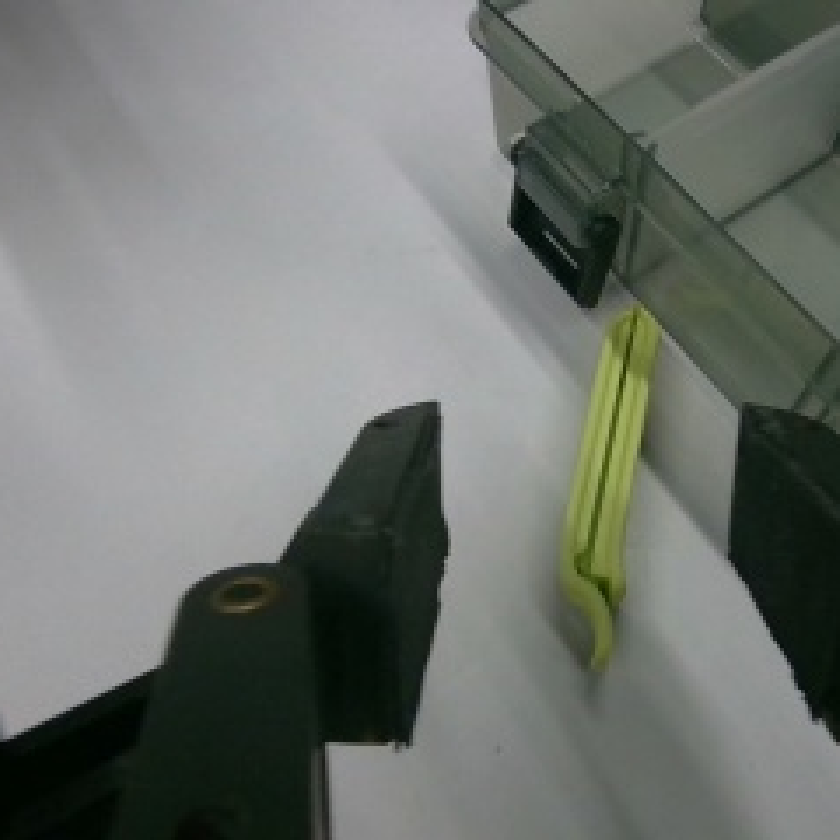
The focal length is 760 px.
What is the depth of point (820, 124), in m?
0.156
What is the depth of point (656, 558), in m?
0.138
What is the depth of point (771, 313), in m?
0.116
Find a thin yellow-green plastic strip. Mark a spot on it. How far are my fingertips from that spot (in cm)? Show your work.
Where the fingertips would meet: at (587, 463), depth ≈ 11.2 cm
Thin yellow-green plastic strip: at (603, 488), depth ≈ 13.2 cm
Ahead = object depth − fingertip depth = 13.2 − 11.2 = 2.0 cm
Right of the fingertips ≈ 0.4 cm
Down from the fingertips ≈ 0.6 cm
Straight-line distance = √(ahead² + right² + down²) = √(2.0² + 0.4² + 0.6²) = 2.1 cm
